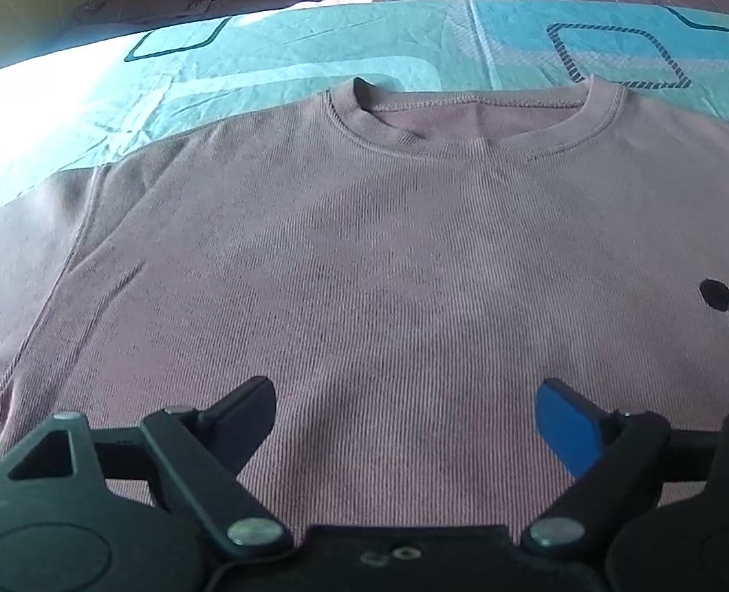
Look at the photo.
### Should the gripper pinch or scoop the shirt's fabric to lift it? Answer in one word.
Pinch

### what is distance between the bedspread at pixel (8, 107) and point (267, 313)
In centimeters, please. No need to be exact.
47cm

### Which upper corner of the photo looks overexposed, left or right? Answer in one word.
Left

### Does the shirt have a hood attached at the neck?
No, just a round neckline.

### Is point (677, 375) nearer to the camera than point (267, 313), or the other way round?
point (677, 375)

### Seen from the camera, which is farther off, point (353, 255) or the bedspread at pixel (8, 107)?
the bedspread at pixel (8, 107)

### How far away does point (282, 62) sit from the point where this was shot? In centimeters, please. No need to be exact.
39cm

